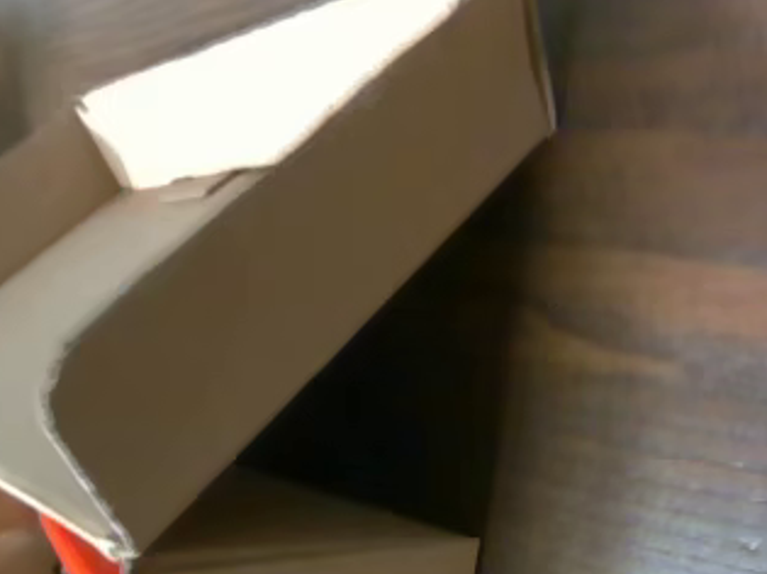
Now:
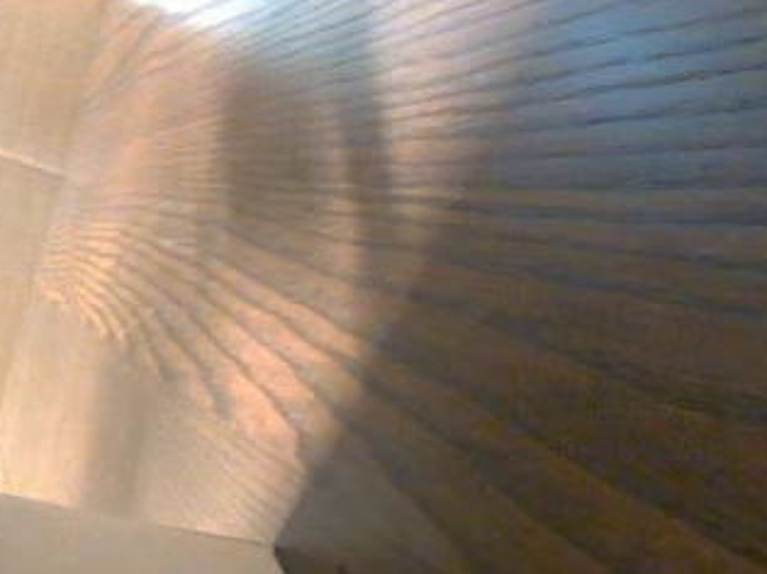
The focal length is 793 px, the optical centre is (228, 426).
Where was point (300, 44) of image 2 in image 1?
out of view
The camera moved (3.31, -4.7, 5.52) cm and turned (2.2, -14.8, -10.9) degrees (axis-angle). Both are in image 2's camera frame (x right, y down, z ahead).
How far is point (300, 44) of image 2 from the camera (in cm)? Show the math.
In image 1: out of view, so can't triangulate
Depth by eye ≈ 34.2 cm
